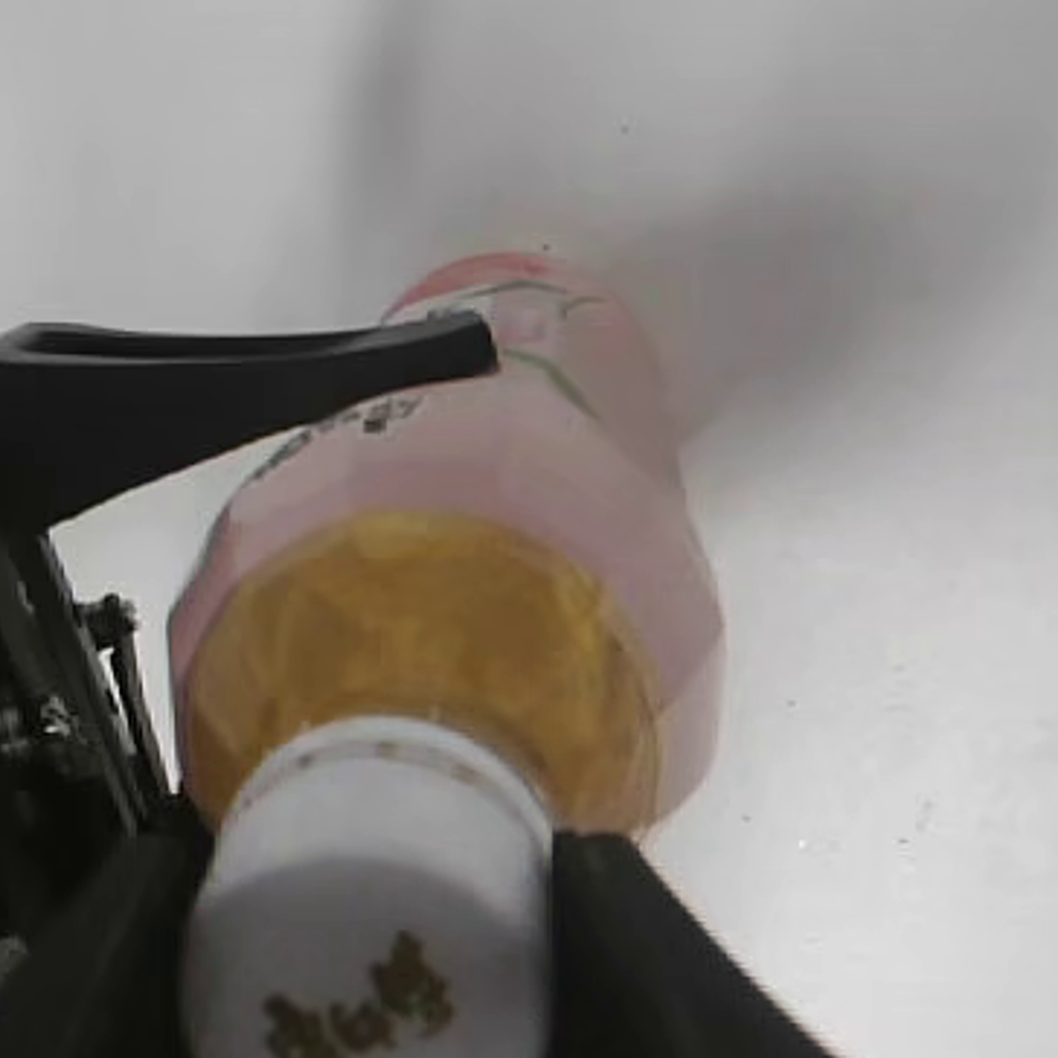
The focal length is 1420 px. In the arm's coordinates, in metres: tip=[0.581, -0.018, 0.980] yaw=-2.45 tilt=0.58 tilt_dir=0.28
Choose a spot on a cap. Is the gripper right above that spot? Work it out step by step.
Cap: pixel (370, 940)
Spot straight below the gripper: (374, 943)
Gap right in the image ~ 0.006 m
Gap up in the image ~ 0.006 m
Image right, in the arm's axes = (cos(yaw), sin(yaw)) = (cos(-2.45), sin(-2.45)) = (-0.770, -0.638)
Image up, in the arm's axes = (-sin(yaw), cos(yaw)) = (0.638, -0.770)
Move = gap right * image right + gap up * image up = 0.006 * (-0.770, -0.638) + 0.006 * (0.638, -0.770) = (-0.001, -0.008) m
New position = tip + move = (0.581, -0.018) + (-0.001, -0.008) = (0.580, -0.026) m
Length of the move = sqrt((-0.001)**2 + (-0.008)**2) = 0.008 m
Lined up (within 0.02 m)? 0.008 < 0.02, so yes
